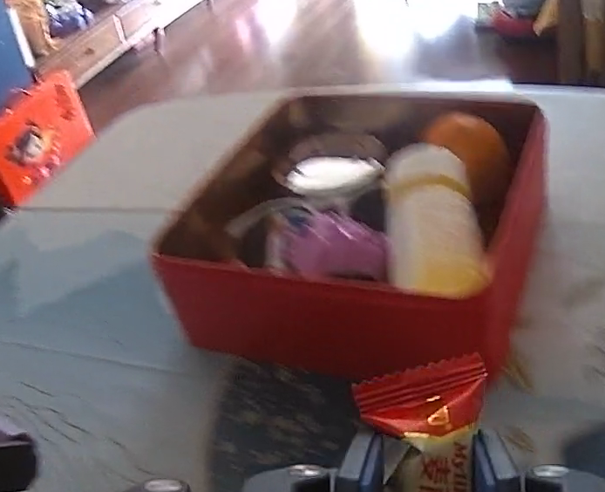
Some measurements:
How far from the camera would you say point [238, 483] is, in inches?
About 11.4 in from the camera.
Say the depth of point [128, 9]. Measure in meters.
2.854 m, roughly.
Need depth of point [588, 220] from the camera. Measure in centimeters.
37.5 cm.
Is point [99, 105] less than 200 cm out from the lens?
no
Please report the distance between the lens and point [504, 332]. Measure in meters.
Depth: 0.304 m.
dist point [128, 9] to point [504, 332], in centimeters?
approx 295.4 cm
